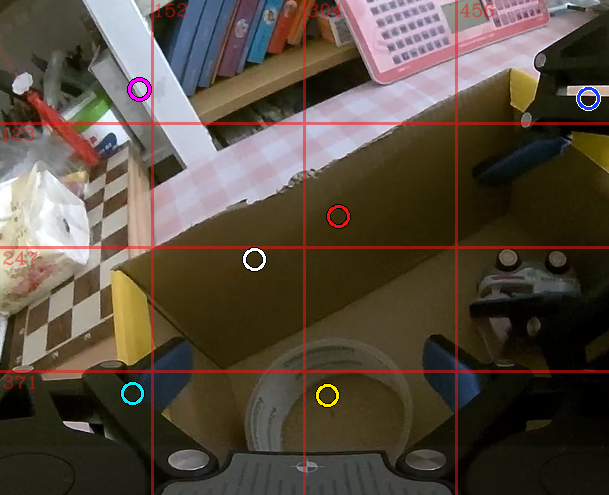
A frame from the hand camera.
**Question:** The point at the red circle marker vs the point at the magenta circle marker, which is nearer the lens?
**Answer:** point at the red circle marker

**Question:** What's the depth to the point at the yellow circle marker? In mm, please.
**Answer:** 226

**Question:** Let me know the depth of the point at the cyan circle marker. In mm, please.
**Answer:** 81

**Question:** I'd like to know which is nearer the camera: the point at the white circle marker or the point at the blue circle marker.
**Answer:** point at the blue circle marker

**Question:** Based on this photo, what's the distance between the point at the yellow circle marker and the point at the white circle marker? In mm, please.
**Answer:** 92

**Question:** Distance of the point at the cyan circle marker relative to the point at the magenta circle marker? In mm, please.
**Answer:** 367

